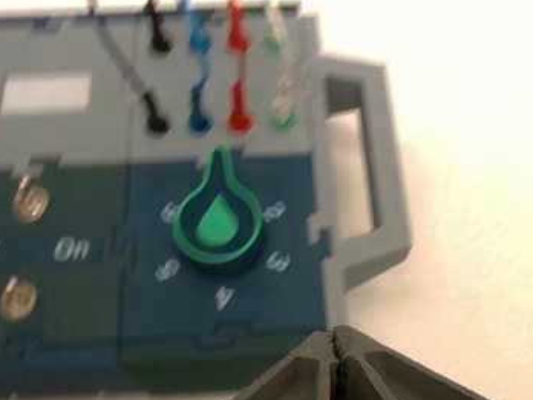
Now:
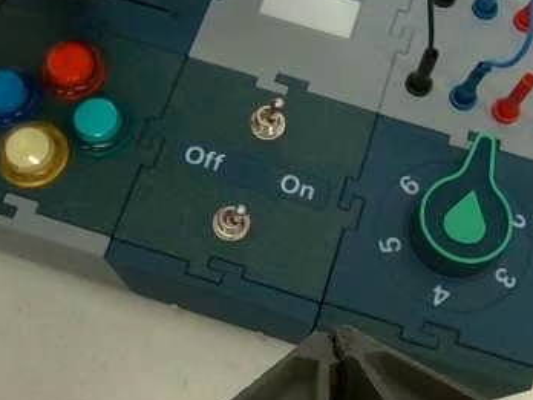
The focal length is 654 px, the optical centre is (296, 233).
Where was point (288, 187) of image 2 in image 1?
[63, 252]
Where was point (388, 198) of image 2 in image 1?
[155, 230]
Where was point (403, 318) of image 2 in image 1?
[196, 328]
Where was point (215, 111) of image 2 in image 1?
out of view
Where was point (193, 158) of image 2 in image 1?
out of view
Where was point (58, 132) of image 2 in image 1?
out of view
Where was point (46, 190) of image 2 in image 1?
out of view
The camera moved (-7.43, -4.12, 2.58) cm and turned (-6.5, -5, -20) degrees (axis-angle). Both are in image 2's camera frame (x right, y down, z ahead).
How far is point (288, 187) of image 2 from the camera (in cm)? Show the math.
Same point in image 1: (63, 252)
Lens distortion: small
With the camera's turn undone = (63, 252) rotated by (6.5, 5, 20) degrees = (143, 110)
Disparity in x = 143 − 288 = -145 px
Pixels from centre = 143 − 296 = -153 px
Depth = (focal length × move right − pixels from centre × move ahead) ÷ disparity = (654 × (-7.43) − (-153) × 2.58) ÷ (-145) = (-4859.22 − (-394.74)) ÷ (-145) = -4464.48 ÷ (-145) = 30.8 cm
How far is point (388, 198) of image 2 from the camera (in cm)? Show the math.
Same point in image 1: (155, 230)
Lens distortion: small
With the camera's turn undone = (155, 230) rotated by (6.5, 5, 20) degrees = (234, 119)
Disparity in x = 234 − 388 = -154 px
Pixels from centre = 234 − 296 = -62 px
Depth = (focal length × move right − pixels from centre × move ahead) ÷ disparity = (654 × (-7.43) − (-62) × 2.58) ÷ (-154) = (-4859.22 − (-159.96)) ÷ (-154) = -4699.26 ÷ (-154) = 30.5 cm
